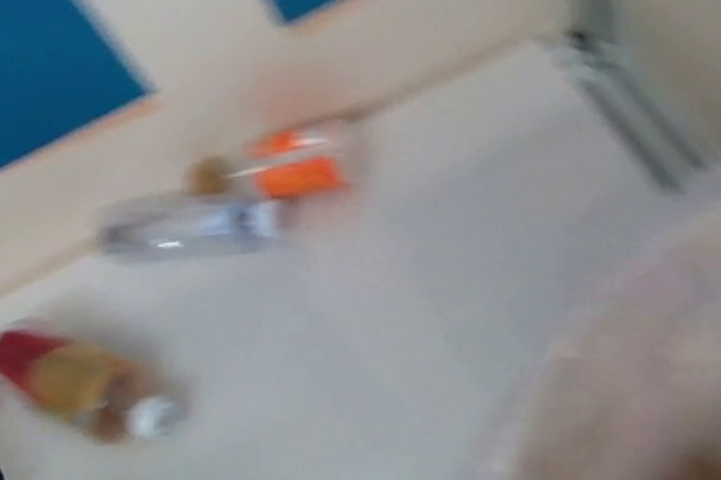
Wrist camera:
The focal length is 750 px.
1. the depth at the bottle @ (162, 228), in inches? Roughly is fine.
27 in
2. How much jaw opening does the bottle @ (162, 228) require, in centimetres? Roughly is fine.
6 cm
